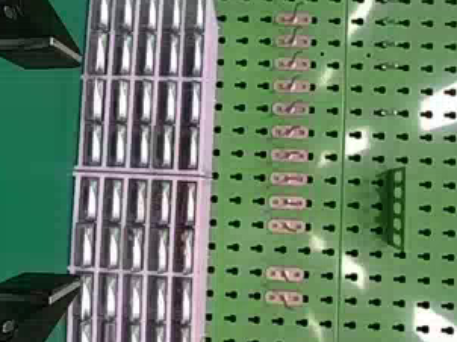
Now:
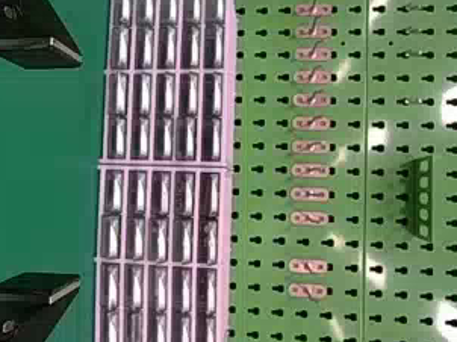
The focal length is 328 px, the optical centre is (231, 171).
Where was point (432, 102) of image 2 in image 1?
[406, 113]
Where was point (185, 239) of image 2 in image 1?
[161, 248]
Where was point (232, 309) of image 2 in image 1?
[208, 316]
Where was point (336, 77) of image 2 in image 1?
[315, 87]
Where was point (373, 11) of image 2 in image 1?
[351, 23]
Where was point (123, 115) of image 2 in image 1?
[99, 122]
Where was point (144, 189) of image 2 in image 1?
[120, 197]
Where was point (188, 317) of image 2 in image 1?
[162, 326]
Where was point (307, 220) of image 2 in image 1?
[285, 228]
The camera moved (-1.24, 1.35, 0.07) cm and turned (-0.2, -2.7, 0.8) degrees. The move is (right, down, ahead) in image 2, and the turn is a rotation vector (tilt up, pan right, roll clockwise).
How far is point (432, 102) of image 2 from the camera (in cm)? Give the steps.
Match in image 1: (406, 113)
Lens distortion: small
Corrected for the turn = (406, 113) rotated by (0.2, 2.7, -0.8) degrees = (426, 108)
Disparity in x = 426 - 432 = -6 px, too small to triangulate
Depth by eye ~ 67.6 cm
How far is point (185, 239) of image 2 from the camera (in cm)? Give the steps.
Match in image 1: (161, 248)
Lens distortion: small
Corrected for the turn = (161, 248) rotated by (0.2, 2.7, -0.8) degrees = (178, 247)
Disparity in y = 247 - 239 = 8 px, too small to triangulate
Depth by eye ~ 54.5 cm
